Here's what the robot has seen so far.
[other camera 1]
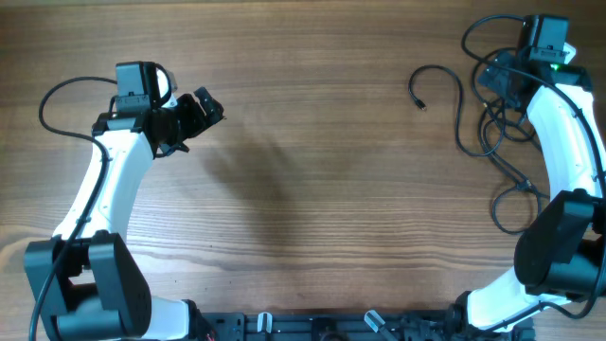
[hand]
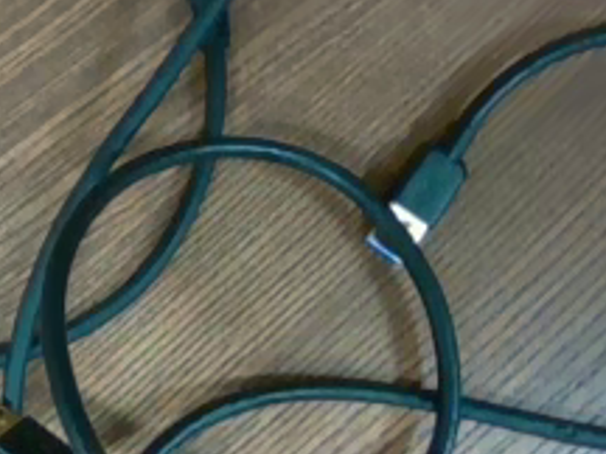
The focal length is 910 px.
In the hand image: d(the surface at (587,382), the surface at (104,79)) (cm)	15.3
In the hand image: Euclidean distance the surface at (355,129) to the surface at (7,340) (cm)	11.2
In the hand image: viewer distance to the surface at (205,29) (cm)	24.3
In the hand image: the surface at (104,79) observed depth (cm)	25.1
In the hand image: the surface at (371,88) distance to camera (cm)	26.7
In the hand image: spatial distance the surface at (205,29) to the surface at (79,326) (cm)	8.5
